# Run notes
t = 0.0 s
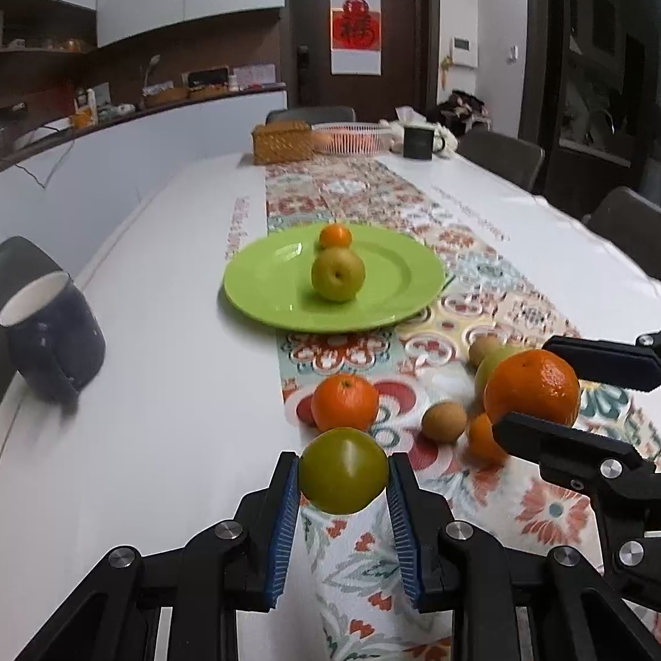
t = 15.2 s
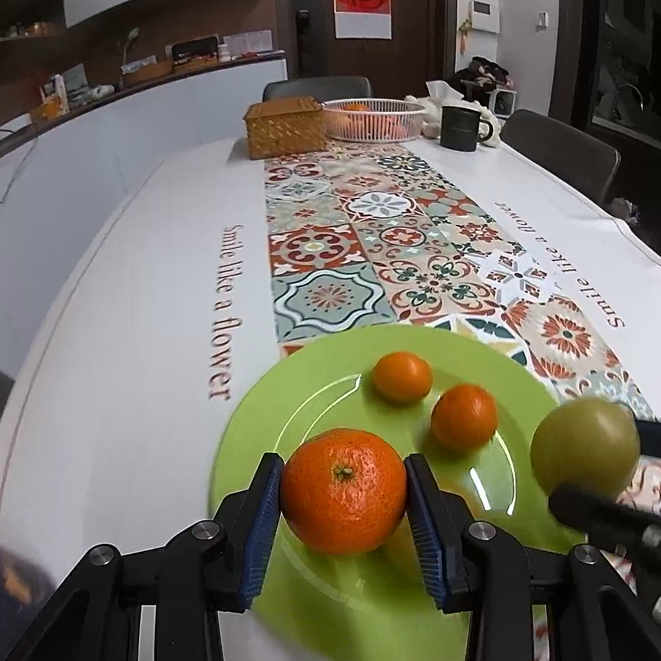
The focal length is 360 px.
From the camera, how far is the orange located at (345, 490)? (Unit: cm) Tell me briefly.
About 10 centimeters from the camera.

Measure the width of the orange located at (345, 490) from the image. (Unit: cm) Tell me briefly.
Looks like 4 centimeters.

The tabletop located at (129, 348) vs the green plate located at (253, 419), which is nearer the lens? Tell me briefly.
That's the green plate.

